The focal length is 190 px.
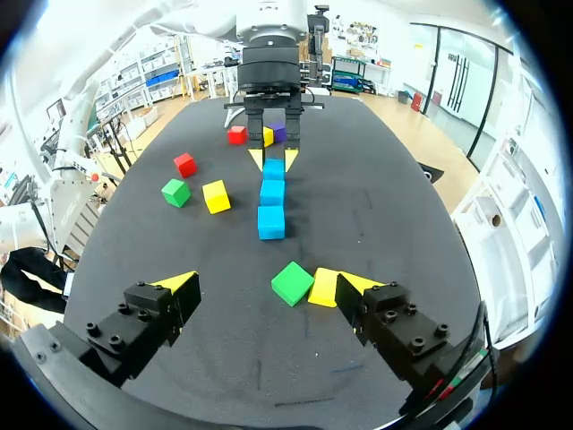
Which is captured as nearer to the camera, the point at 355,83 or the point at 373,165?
the point at 373,165

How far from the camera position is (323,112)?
487 mm

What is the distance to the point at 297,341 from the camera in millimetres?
152

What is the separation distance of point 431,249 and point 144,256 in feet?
1.360

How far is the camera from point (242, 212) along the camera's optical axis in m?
0.259

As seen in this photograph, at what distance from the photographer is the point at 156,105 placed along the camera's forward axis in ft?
11.074

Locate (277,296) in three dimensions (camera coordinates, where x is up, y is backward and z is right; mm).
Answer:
(-92, -185, 3)

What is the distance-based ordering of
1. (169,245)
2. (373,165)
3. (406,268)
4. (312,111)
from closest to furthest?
1. (406,268)
2. (169,245)
3. (373,165)
4. (312,111)

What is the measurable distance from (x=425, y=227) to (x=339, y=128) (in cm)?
30.8

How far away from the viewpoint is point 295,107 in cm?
22.0

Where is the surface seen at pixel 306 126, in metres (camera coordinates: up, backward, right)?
(0.197, -0.420, 0.078)

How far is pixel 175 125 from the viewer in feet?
1.576

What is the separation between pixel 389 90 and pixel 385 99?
0.761m

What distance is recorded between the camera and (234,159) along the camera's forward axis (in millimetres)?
339

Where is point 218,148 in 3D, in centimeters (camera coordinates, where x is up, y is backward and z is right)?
(12.6, -37.1, -11.6)

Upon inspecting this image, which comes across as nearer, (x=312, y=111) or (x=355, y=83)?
(x=312, y=111)

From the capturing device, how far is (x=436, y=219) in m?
0.236

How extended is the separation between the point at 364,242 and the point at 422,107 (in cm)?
494.1

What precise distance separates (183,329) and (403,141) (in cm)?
272.2

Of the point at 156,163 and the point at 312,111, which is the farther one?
the point at 312,111

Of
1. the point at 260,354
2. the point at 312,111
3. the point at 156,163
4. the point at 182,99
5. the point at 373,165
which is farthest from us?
the point at 182,99

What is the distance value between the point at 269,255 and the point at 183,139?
372mm

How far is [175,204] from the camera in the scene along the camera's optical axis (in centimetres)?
26.6
